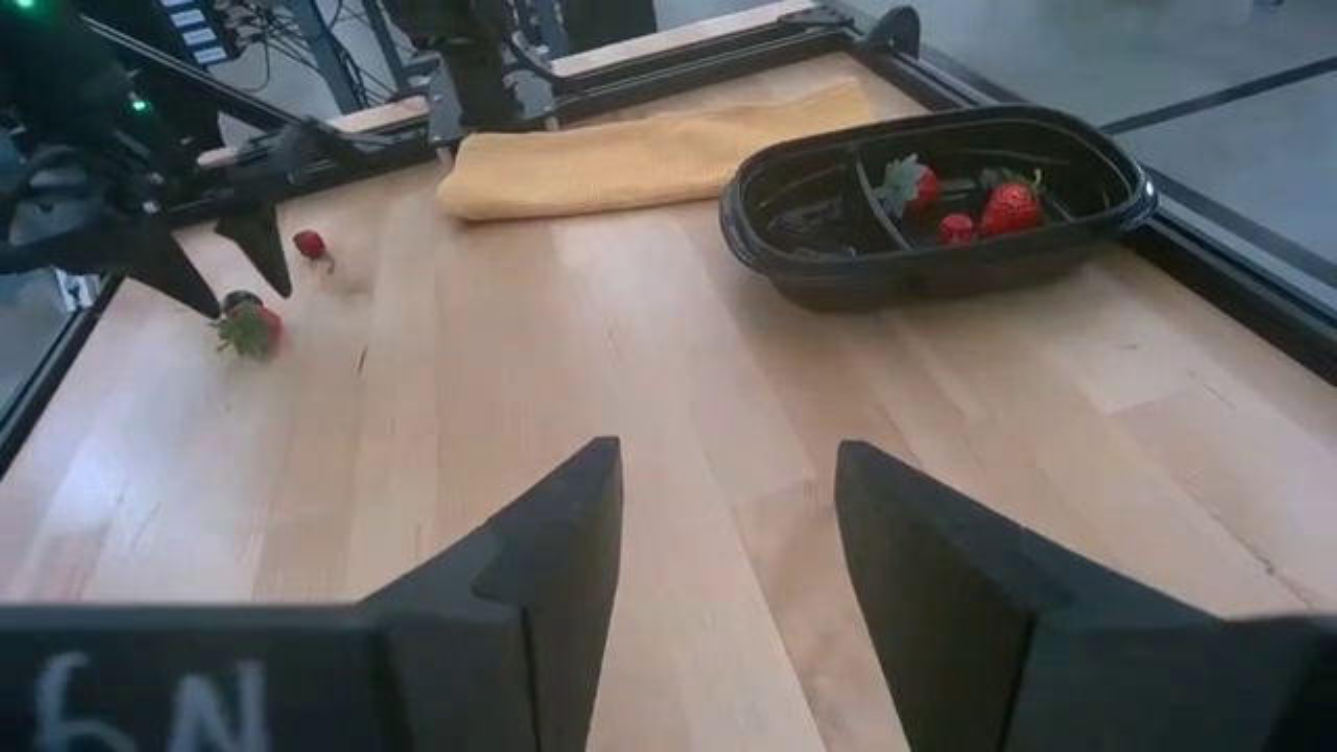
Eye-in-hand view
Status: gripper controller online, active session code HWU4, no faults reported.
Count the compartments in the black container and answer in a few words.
Two compartments
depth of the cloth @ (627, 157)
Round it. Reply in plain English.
The camera sees the cloth @ (627, 157) at a depth of 22 inches.
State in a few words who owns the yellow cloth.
Can't tell from the photo
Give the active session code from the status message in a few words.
HWU4
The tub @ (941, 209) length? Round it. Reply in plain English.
The longest measurement of the tub @ (941, 209) is around 9 inches.
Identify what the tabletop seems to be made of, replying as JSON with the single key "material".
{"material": "wood"}
